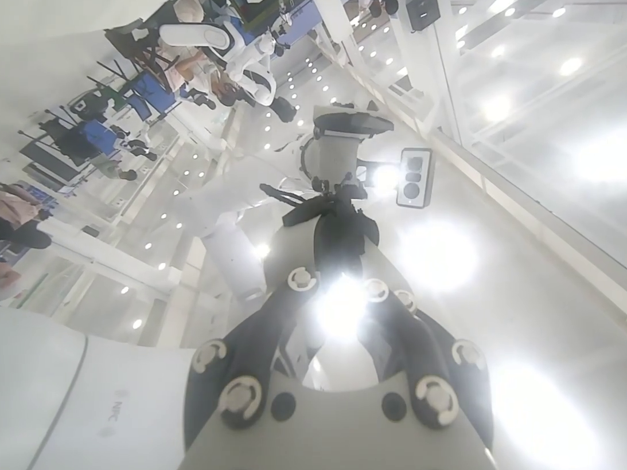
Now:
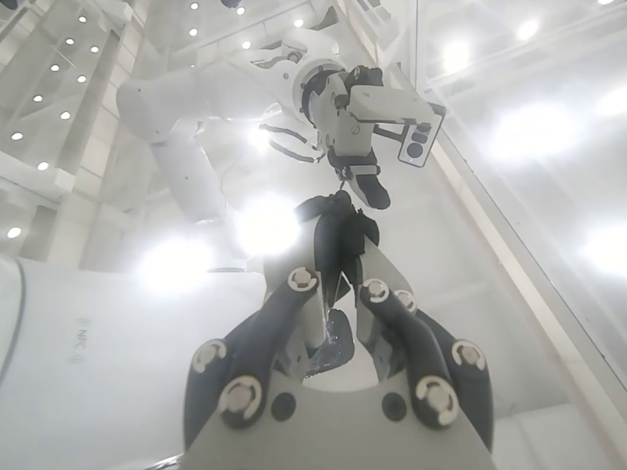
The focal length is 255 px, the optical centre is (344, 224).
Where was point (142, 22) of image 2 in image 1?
[232, 148]
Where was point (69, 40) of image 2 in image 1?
[186, 172]
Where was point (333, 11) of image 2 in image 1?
[373, 103]
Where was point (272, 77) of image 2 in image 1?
[282, 157]
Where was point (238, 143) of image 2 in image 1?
hidden
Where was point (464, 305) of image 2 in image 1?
[594, 384]
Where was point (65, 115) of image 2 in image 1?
[179, 225]
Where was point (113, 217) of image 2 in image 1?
[206, 303]
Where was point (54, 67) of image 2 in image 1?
[176, 192]
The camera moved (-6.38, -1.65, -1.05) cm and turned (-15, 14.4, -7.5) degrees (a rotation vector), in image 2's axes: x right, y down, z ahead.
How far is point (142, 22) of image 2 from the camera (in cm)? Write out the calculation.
In image 1: (232, 148)
Lens distortion: small
Corrected for the turn = (232, 148) rotated by (15, -14.4, 7.5) degrees = (139, 20)
Parallax in x = 139 − 142 = -3 px, too small to triangulate
Estimated depth ≈ 555.1 cm
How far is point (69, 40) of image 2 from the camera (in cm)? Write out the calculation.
In image 1: (186, 172)
Lens distortion: small
Corrected for the turn = (186, 172) rotated by (15, -14.4, 7.5) degrees = (65, 39)
Parallax in x = 65 − 69 = -4 px, too small to triangulate
Estimated depth ≈ 503.6 cm
